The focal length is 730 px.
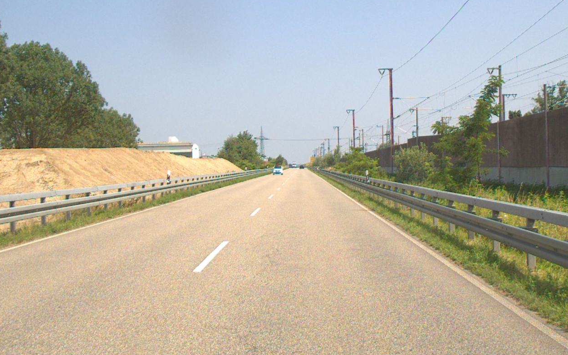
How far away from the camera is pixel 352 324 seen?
23.3ft

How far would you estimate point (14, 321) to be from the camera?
7478mm

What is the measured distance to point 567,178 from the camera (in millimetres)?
27877

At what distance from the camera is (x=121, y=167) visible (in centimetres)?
4158

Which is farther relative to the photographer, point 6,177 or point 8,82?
point 8,82

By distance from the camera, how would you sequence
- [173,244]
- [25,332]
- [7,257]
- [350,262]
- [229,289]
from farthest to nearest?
1. [173,244]
2. [7,257]
3. [350,262]
4. [229,289]
5. [25,332]

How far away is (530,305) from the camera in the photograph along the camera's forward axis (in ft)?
26.5

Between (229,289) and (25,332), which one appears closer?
(25,332)

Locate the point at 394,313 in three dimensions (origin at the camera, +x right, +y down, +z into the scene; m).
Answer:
(1.16, 1.35, 7.62)

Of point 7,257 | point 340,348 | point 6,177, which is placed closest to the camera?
point 340,348

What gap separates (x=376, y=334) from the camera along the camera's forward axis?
6.69m

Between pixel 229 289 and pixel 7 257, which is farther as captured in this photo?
pixel 7 257

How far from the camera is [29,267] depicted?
36.8 feet

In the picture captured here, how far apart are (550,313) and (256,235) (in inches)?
361

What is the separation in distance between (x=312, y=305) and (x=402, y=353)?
221 centimetres

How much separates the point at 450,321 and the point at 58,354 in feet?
12.2

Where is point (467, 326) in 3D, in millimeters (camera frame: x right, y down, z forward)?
(1784, 1376, 7059)

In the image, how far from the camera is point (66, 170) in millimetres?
32382

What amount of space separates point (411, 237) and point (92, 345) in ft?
34.0

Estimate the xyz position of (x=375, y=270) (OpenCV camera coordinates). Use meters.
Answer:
(1.37, 1.33, 10.90)

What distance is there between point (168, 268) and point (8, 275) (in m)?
2.20

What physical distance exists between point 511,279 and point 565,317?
7.05 feet

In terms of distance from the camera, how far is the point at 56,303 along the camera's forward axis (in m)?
8.27
